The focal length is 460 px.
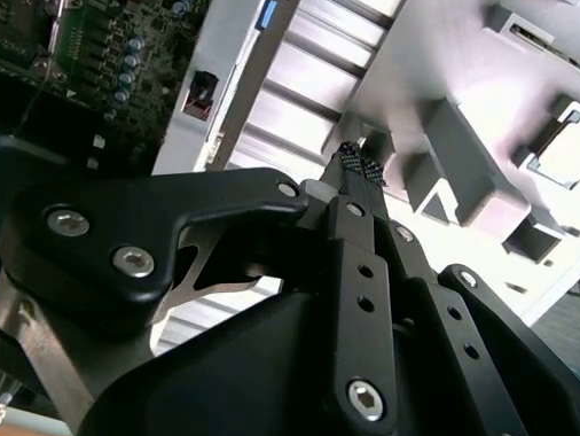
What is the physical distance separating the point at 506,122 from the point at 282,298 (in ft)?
1.064

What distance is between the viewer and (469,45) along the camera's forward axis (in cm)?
31.6

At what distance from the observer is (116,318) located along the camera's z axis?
71mm

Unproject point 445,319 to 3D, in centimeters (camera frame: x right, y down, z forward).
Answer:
(3.0, 2.0, 8.8)

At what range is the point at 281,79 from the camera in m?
0.344

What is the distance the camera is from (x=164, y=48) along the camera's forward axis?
317mm

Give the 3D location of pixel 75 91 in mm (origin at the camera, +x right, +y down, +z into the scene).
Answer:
(-157, -93, 337)

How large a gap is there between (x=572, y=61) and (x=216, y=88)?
26.5cm

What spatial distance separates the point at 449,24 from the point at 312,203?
0.251 metres

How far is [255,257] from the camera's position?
0.112 metres

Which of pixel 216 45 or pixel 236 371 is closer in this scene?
pixel 236 371

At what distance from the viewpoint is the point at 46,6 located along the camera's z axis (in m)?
0.302

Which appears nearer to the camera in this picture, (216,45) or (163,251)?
(163,251)

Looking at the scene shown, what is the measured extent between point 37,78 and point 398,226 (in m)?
0.314

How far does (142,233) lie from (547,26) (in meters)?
0.334

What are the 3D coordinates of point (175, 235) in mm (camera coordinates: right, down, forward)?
(-21, 3, 84)

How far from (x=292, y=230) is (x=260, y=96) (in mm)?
261

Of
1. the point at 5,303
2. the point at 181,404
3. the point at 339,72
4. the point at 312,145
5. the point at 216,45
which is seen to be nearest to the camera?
the point at 181,404

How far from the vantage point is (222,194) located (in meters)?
0.100

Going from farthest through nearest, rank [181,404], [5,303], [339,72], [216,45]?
[339,72], [216,45], [5,303], [181,404]

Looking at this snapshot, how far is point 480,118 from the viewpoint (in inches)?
13.63

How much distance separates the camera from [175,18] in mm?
305

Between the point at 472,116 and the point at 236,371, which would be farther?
the point at 472,116
